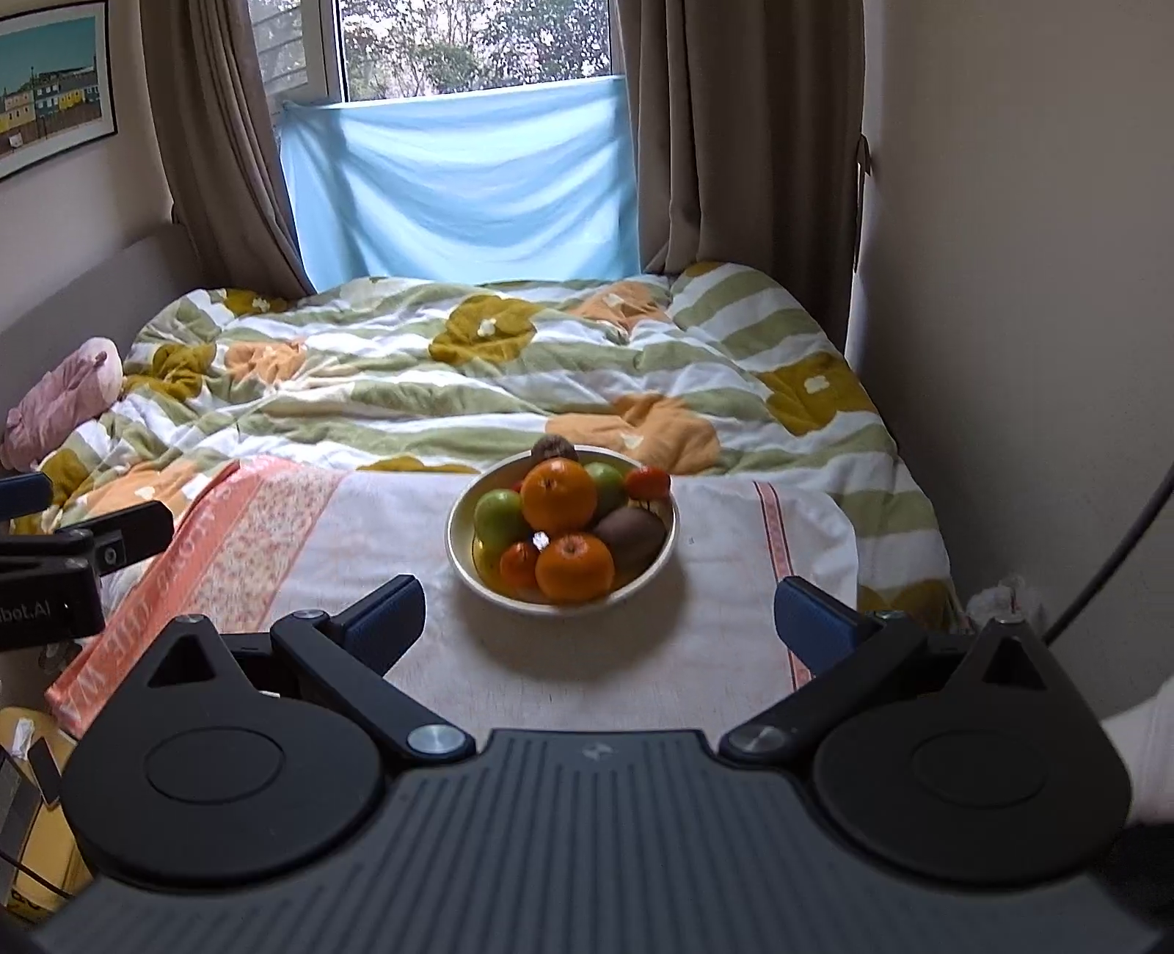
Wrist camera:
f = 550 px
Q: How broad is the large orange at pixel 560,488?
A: About 5.9 cm.
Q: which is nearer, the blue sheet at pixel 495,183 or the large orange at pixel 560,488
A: The large orange.
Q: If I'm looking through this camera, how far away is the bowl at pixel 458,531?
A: About 46.2 cm.
